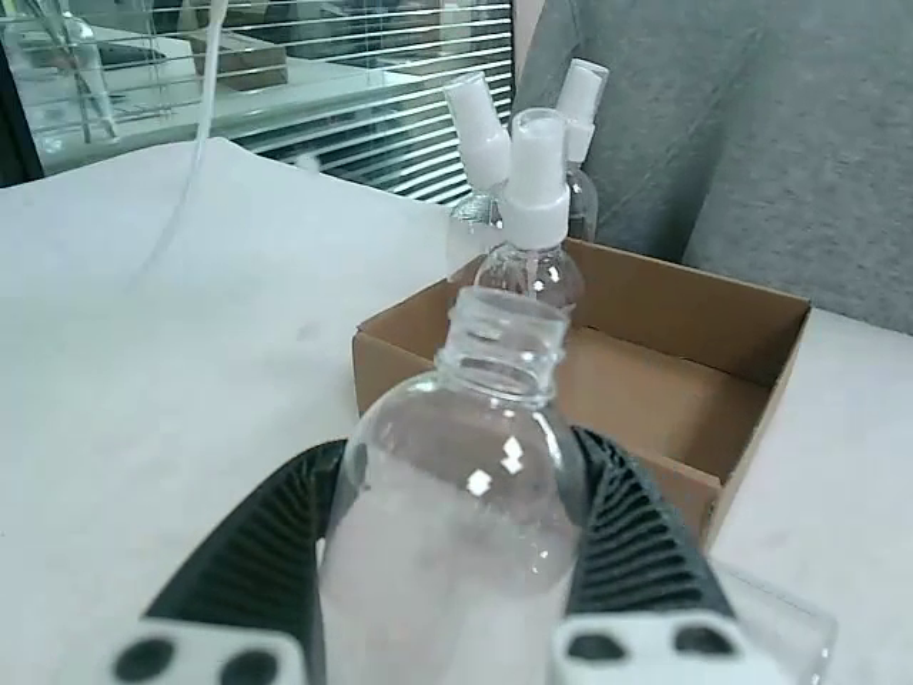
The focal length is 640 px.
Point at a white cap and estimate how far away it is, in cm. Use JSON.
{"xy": [482, 136], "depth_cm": 26.0}
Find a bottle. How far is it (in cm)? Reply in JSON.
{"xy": [458, 514], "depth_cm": 10.9}
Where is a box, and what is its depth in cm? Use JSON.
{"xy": [676, 364], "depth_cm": 34.6}
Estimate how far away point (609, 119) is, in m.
0.486
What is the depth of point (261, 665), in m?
0.070
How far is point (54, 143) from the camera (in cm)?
75.5
